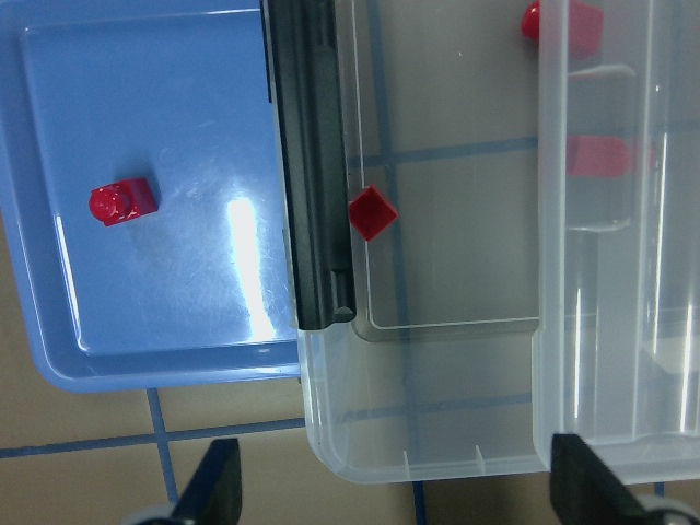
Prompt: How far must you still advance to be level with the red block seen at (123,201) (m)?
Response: 0.240

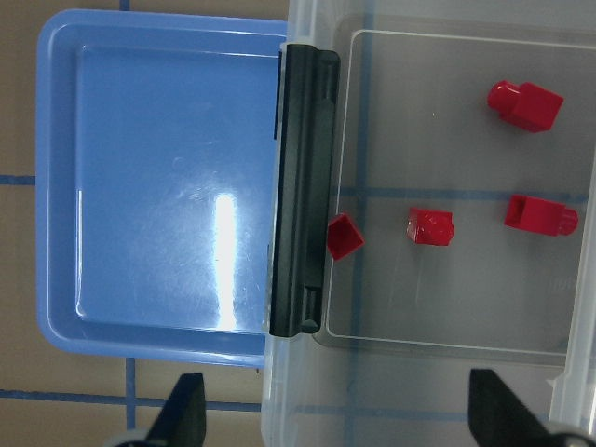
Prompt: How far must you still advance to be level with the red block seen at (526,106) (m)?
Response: 0.241

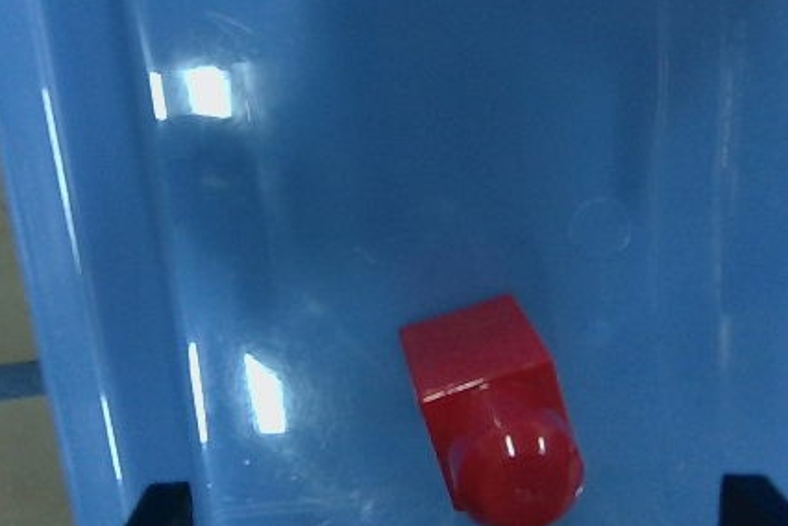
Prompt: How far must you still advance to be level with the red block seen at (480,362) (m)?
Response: 0.034

